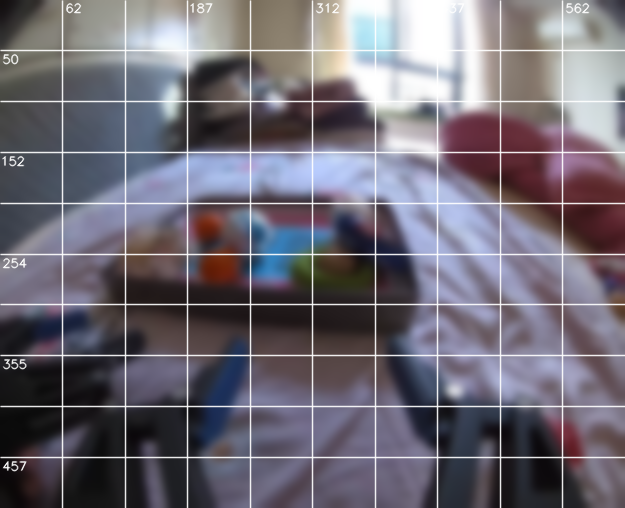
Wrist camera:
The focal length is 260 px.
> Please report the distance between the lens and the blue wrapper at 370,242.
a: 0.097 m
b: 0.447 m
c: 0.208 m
c
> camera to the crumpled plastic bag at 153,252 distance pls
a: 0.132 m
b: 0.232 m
b
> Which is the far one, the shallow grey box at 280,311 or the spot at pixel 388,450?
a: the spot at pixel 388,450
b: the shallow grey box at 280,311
b
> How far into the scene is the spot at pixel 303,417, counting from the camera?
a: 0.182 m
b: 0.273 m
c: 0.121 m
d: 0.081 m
c
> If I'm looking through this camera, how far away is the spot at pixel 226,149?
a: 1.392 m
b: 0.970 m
b
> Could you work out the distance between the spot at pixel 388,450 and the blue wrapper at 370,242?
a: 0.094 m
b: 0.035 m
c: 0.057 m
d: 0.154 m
d
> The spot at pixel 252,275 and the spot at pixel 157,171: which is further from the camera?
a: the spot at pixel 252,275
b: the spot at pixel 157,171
b
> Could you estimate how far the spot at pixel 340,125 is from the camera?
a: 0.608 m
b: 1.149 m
b
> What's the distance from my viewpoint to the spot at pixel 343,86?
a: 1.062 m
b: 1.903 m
a
